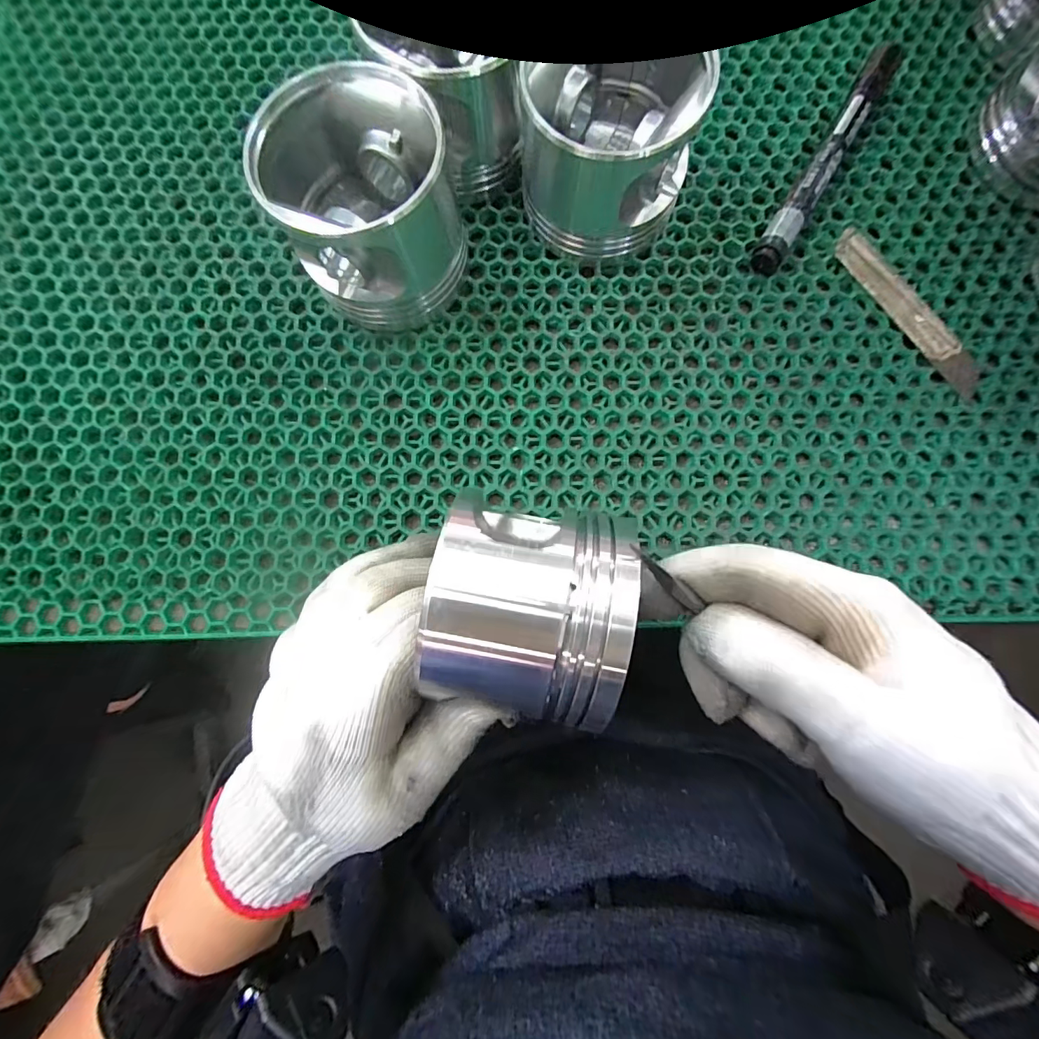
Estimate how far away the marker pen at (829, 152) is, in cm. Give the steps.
Opposite edges: (896, 45), (756, 275)
Actual size across the view ≈ 14.1 cm
Apparent size = √((896 - 756)² + (275 - 45)²) = 269 px
Focal length ≈ 460 px
Depth = focal length · actual size / apparent size = 460 · 14.1 / 269 = 24.1 cm
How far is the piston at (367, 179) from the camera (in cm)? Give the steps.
Opposite edges: (367, 60), (369, 329)
Actual size across the view ≈ 12.6 cm
Apparent size = √((369 - 367)² + (329 - 60)²) = 269 px
Depth = focal length · actual size / apparent size = 460 · 12.6 / 269 = 21.5 cm
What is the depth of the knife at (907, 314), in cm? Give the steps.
Opposite edges: (840, 236), (976, 388)
Actual size across the view ≈ 10.6 cm
Apparent size = √((976 - 840)² + (388 - 236)²) = 204 px
Depth = focal length · actual size / apparent size = 460 · 10.6 / 204 = 23.9 cm
